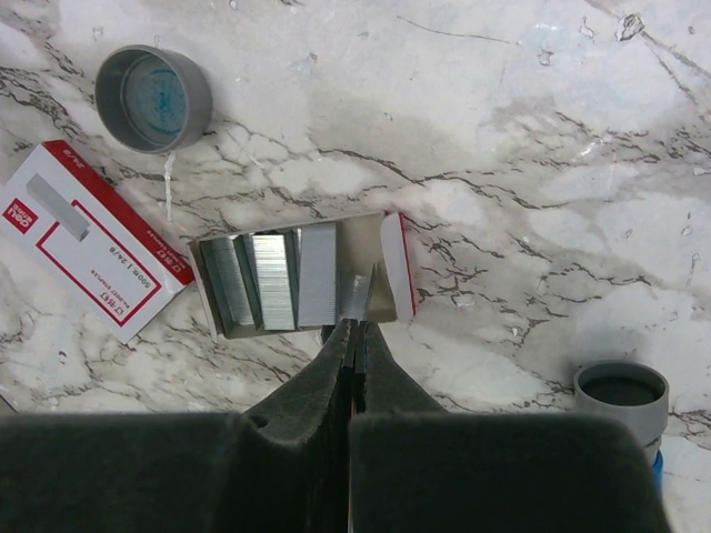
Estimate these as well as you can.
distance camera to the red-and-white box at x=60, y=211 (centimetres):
17.1
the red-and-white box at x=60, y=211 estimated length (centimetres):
6.8
